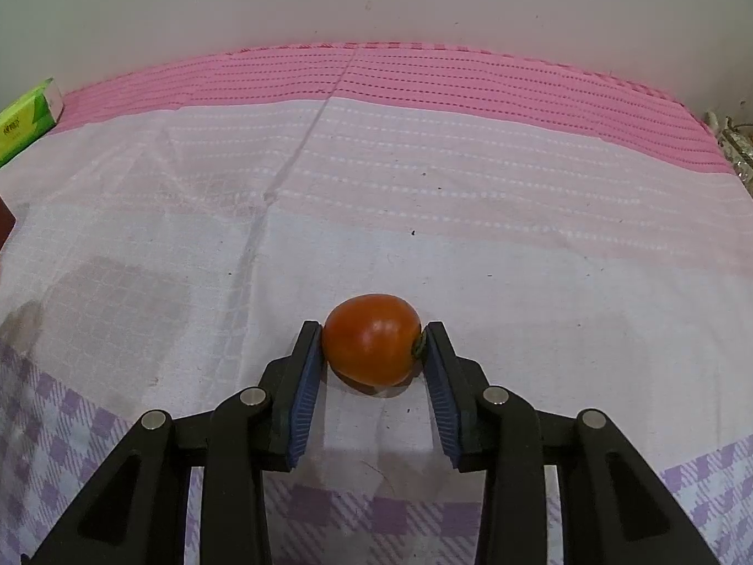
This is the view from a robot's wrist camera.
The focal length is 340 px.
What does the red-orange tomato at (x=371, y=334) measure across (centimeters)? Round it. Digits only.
3
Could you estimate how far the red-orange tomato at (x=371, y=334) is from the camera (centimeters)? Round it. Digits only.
10
